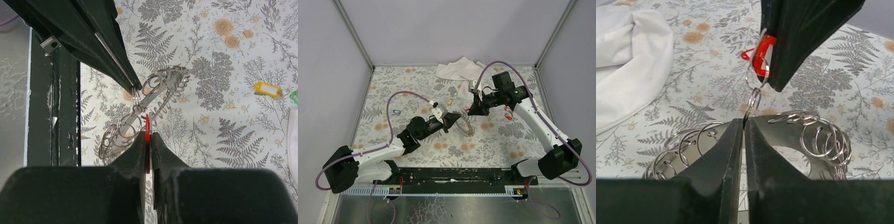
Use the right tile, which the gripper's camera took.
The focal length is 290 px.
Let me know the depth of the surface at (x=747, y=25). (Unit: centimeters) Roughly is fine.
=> about 61 centimeters
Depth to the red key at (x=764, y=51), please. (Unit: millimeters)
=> about 160 millimeters
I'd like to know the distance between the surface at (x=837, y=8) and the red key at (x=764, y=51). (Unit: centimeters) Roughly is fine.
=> about 6 centimeters
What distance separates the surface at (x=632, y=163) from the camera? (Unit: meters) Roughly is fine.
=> about 0.40 meters
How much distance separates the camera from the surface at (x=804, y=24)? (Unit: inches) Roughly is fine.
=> about 6 inches
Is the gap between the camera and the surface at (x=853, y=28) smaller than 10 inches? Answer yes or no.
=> no
